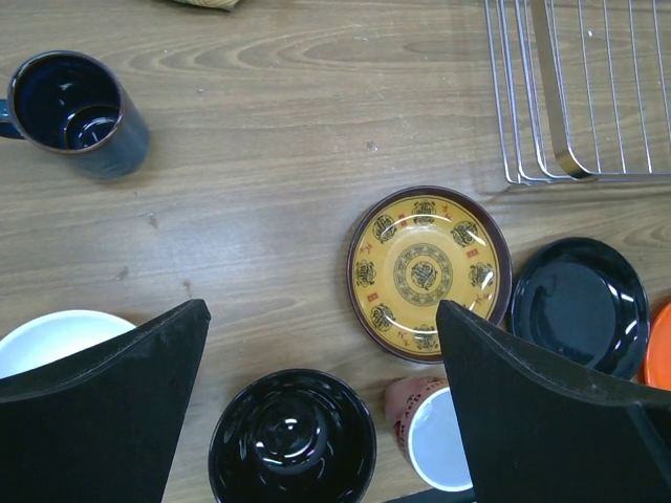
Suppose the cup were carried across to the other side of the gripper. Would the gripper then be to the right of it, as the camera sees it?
no
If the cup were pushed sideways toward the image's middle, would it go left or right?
right
